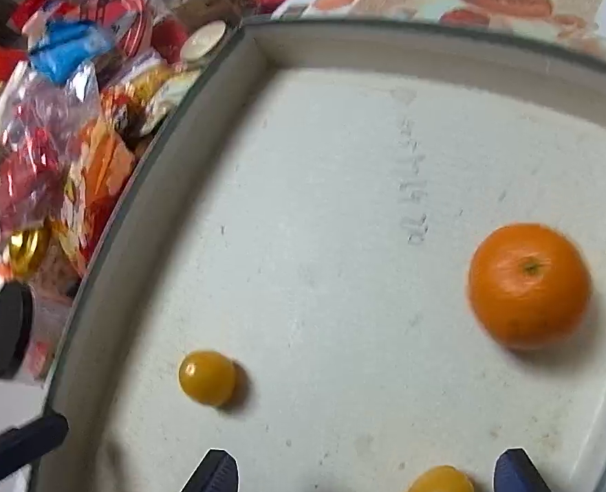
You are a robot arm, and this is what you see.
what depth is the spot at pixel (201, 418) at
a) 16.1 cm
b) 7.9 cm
a

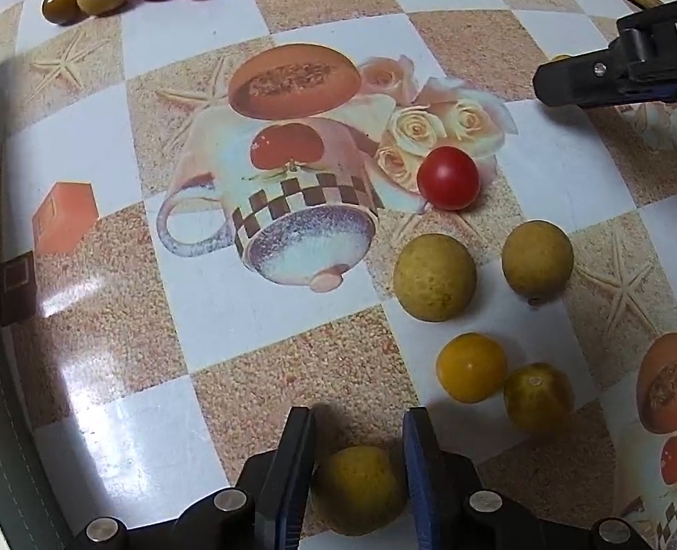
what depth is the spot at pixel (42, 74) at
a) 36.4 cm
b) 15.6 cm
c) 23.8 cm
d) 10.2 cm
b

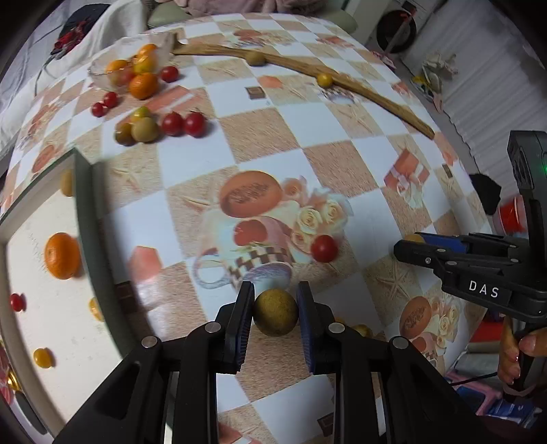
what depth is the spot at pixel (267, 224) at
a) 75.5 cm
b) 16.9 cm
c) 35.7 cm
b

